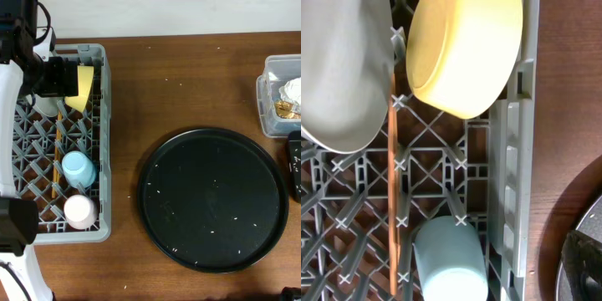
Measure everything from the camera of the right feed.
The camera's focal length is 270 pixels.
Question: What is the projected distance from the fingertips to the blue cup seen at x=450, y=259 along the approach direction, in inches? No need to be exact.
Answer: 4 inches

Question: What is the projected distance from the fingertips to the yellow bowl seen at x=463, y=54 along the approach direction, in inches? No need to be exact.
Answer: 5 inches

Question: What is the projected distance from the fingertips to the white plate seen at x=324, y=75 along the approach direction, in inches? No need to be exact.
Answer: 5 inches

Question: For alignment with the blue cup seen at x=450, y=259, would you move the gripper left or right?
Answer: right

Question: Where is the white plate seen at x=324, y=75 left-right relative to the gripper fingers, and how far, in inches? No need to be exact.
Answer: 3 inches left

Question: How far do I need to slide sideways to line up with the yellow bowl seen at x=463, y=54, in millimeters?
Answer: 21 millimeters right

